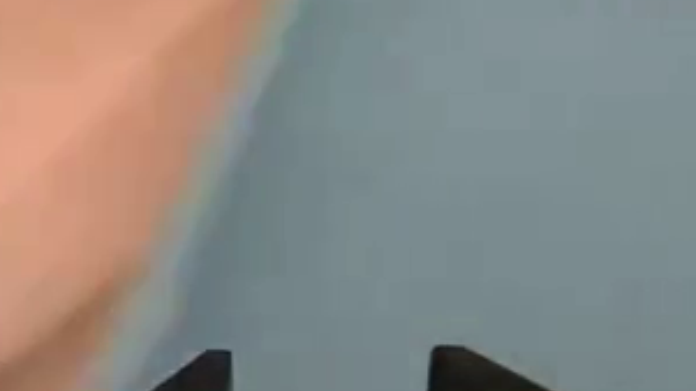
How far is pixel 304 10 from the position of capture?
0.215m

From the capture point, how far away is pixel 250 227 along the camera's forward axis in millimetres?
186

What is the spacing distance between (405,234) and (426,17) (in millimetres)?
67

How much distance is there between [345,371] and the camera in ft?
0.573

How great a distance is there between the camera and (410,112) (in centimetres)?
20.7

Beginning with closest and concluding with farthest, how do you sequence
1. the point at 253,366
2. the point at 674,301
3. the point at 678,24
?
the point at 253,366 → the point at 674,301 → the point at 678,24

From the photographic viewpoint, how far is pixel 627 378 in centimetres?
18.6

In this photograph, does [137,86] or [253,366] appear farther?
[137,86]

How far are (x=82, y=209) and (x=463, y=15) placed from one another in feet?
0.395

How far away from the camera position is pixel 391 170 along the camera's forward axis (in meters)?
0.199

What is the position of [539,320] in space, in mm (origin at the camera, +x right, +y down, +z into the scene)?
(47, 31, 188)

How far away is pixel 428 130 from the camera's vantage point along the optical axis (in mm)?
206

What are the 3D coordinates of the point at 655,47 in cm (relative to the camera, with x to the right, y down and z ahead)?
(8.8, -4.2, 23.0)

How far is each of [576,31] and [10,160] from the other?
16.1 cm

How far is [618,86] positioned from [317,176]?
0.299 feet

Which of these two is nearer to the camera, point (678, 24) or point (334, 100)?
point (334, 100)

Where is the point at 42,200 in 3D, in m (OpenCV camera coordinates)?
(-0.076, 0.001, 0.179)

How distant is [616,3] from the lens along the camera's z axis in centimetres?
23.5

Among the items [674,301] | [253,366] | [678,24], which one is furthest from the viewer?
[678,24]

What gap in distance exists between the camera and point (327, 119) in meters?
0.202

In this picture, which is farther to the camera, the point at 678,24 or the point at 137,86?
the point at 678,24

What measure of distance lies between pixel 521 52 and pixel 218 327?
0.382 ft

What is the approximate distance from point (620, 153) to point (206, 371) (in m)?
0.154
